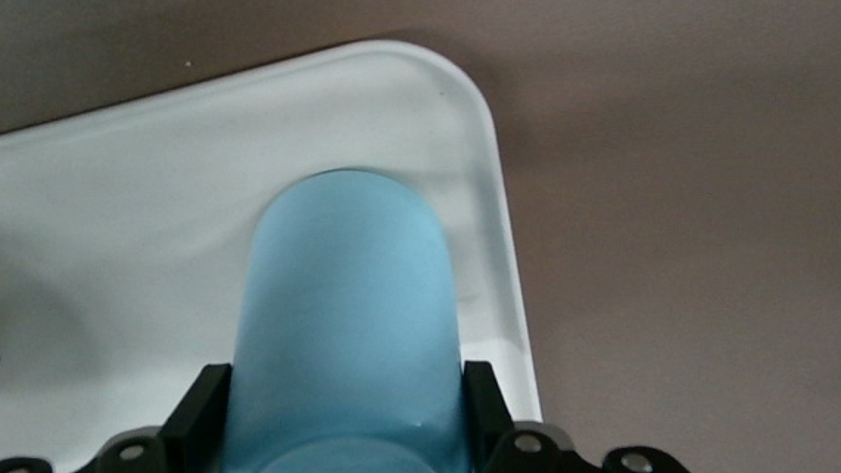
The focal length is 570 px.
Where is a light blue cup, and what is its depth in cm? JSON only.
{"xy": [345, 423], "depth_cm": 11.7}
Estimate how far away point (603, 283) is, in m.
0.21
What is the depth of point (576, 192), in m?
0.20
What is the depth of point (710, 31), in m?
0.18
